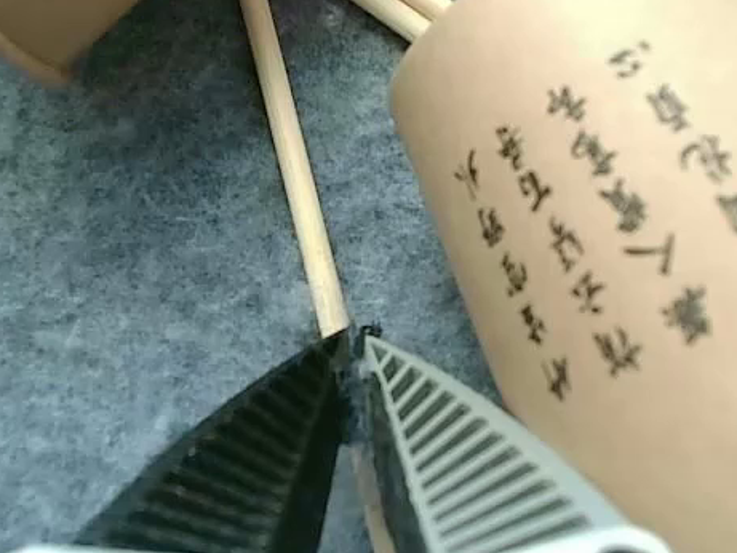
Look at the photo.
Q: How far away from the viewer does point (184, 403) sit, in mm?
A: 140 mm
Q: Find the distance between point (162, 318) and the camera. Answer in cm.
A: 14.2 cm
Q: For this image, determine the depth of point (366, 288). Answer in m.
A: 0.138 m
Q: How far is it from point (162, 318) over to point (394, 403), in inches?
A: 2.2 in
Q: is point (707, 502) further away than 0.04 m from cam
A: yes
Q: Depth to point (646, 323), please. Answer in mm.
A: 76 mm
